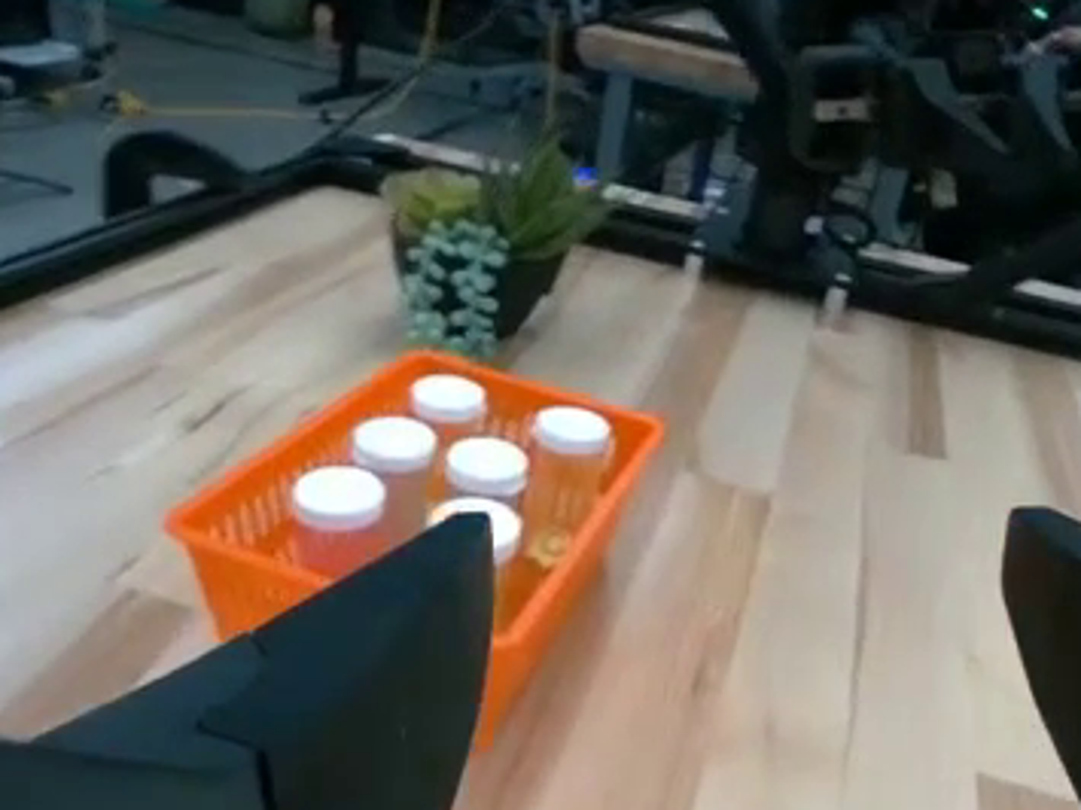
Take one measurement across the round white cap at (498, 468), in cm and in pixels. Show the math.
True span ≈ 2.5 cm
Endpoints: (449, 462), (525, 472)
Span in pixels = √((525 − 449)² + (472 − 462)²) = 77 px
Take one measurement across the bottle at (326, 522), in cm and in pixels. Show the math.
True span ≈ 2.3 cm
Endpoints: (296, 522), (379, 522)
Span in pixels = 379 − 296 = 83 px
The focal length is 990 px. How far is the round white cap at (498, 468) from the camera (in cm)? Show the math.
Distance = focal length × true span / span in pixels = 990 × 2.5 / 77 = 32.1 cm
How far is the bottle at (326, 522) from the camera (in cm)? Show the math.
Distance = focal length × true span / span in pixels = 990 × 2.3 / 83 = 27.4 cm
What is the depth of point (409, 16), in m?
4.202
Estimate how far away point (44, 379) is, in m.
0.451
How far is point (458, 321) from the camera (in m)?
0.520
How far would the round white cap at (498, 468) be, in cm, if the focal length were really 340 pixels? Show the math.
Distance = focal length × true span / span in pixels = 340 × 2.5 / 77 = 11.0 cm
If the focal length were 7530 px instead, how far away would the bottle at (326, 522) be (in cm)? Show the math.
Distance = focal length × true span / span in pixels = 7530 × 2.3 / 83 = 208.7 cm
